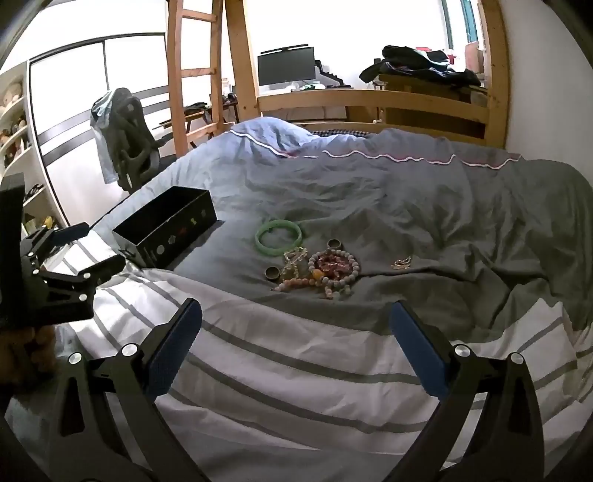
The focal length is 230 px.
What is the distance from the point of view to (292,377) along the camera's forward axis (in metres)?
0.182

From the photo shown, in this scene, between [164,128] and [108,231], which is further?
[164,128]

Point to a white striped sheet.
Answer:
(294, 373)

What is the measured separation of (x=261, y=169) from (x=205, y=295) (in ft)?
1.295

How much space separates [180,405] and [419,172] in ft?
1.878

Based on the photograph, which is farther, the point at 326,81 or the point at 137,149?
the point at 326,81

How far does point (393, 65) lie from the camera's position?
70.7 centimetres

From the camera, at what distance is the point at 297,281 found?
288 mm

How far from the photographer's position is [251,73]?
776mm

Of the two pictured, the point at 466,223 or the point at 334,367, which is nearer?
the point at 334,367

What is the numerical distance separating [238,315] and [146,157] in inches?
59.61

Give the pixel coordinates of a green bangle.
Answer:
(278, 237)

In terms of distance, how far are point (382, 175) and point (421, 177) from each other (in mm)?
85

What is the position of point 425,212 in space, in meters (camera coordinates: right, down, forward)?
(0.210, -0.045, 0.329)

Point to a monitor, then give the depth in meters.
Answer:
(285, 68), 1.584 meters

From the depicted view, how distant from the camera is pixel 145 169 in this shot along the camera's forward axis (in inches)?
50.42

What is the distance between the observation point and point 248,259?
1.069 ft

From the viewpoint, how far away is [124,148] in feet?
3.713

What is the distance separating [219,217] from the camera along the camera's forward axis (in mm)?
439

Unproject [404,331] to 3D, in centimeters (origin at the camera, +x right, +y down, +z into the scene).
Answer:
(4.9, 4.1, 8.9)
